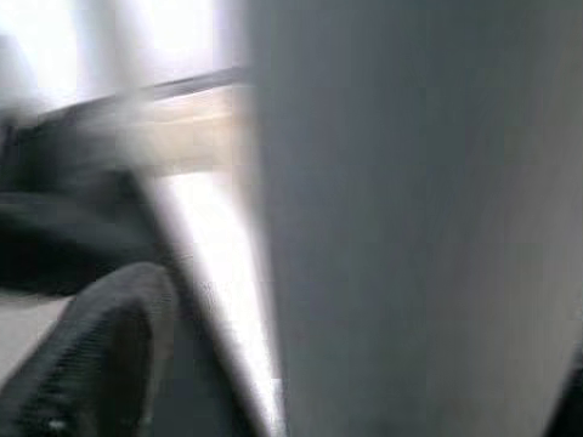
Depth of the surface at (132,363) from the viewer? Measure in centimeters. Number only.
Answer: 7.6
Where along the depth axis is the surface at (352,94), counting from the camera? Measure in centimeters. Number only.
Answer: 3.7
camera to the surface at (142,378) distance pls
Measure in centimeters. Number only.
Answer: 7.8
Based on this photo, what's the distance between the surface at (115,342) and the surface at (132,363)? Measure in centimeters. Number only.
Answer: 0.7
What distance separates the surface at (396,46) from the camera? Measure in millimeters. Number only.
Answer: 34
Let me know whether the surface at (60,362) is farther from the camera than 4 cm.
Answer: yep
